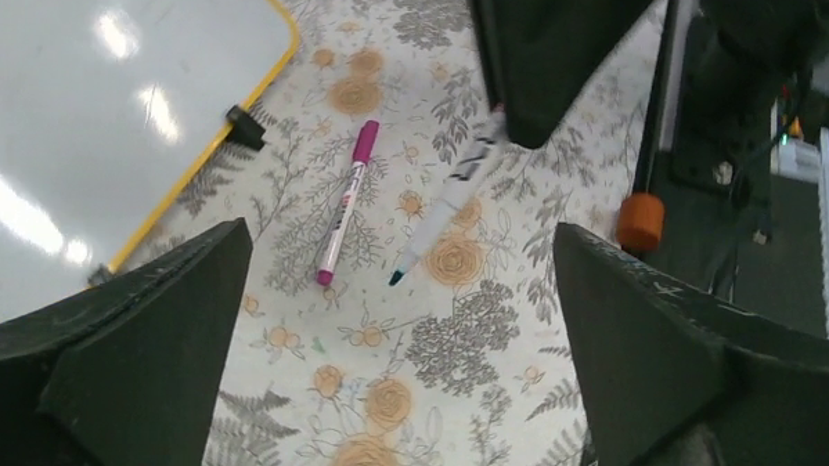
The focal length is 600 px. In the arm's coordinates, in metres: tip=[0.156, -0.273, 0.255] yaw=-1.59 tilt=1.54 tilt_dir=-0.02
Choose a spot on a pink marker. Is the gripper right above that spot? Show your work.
Pink marker: pixel (348, 201)
Where the gripper would land: (411, 458)
Offset right in the image: about -0.045 m
Offset up in the image: about 0.169 m
Image right, in the arm's axes = (cos(yaw), sin(yaw)) = (cos(-1.59), sin(-1.59)) = (-0.019, -1.000)
Image up, in the arm's axes = (-sin(yaw), cos(yaw)) = (1.000, -0.019)
Move = offset right * image right + offset up * image up = -0.045 * (-0.019, -1.000) + 0.169 * (1.000, -0.019) = (0.170, 0.042) m
Target = tip + move = (0.156, -0.273) + (0.170, 0.042) = (0.326, -0.231) m
Distance to move = sqrt(0.170^2 + 0.042^2) = 0.175 m
Lined up (within 0.02 m)? 0.175 >= 0.02, so no
